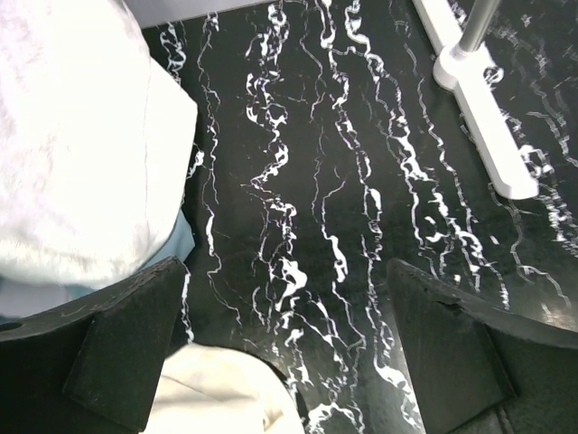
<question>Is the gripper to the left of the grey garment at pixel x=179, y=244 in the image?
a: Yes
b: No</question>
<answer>b: No</answer>
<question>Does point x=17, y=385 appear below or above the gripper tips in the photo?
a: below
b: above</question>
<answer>a: below</answer>
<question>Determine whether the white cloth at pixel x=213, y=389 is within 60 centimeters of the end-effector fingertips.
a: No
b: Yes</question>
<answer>b: Yes</answer>
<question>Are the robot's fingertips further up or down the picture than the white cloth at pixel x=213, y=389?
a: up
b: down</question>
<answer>a: up</answer>
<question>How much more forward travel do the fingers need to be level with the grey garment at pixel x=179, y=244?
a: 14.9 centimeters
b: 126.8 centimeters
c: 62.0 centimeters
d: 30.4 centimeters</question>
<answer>a: 14.9 centimeters</answer>
